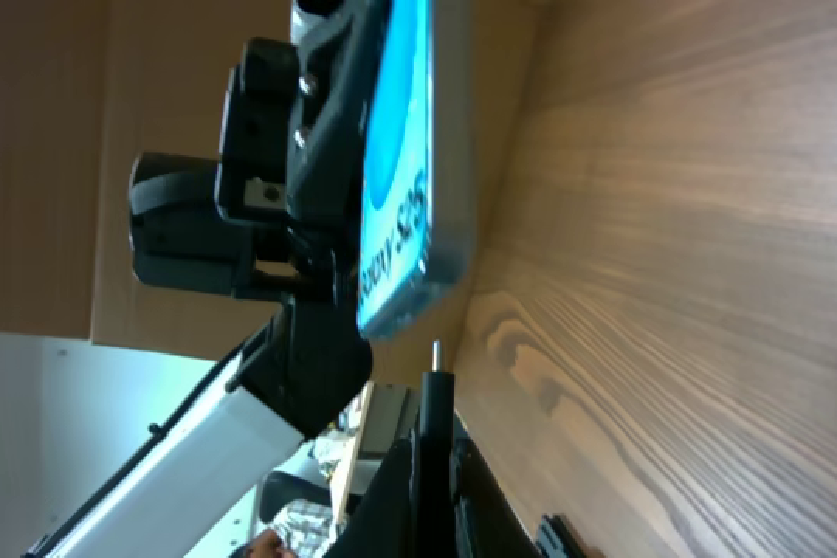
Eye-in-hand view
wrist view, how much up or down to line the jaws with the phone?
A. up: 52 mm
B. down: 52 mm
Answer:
A. up: 52 mm
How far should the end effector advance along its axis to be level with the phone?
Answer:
7 mm.
